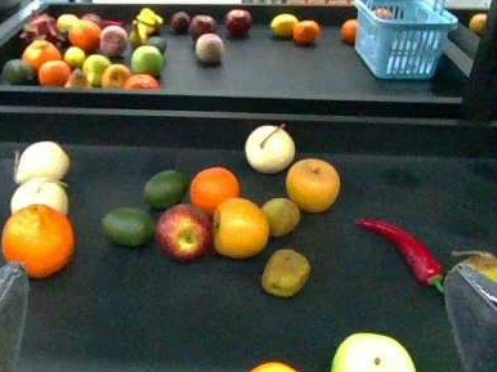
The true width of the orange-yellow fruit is 8.0 cm.
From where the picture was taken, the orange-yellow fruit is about 72.7 cm away.
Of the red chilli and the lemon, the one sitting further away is the lemon.
